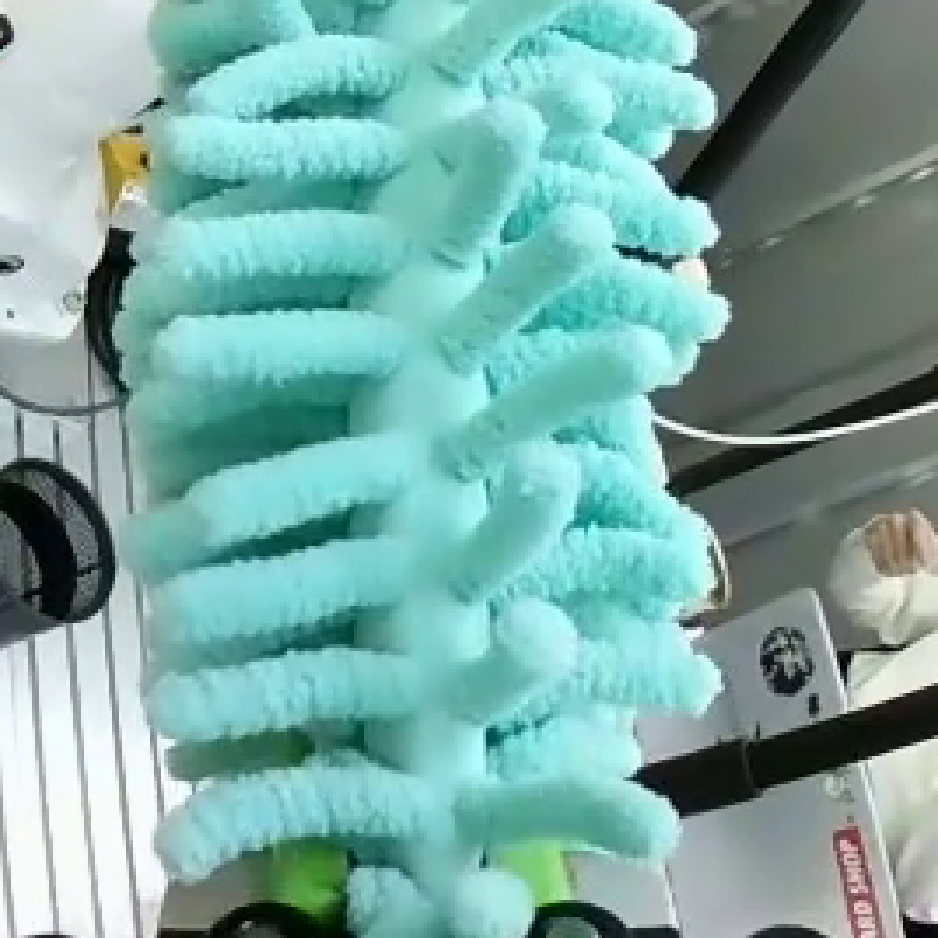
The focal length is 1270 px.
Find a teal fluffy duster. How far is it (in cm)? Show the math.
Position in the image: (400, 330)
Endpoints: (134, 399), (645, 399)
Size in the image = 645 − 134 = 511 px
True size ≈ 5.0 cm
Distance = focal length × true size / size in the image = 1270 × 5.0 / 511 = 12.4 cm
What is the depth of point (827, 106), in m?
2.549
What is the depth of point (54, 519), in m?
0.592
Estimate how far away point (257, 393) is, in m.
0.120
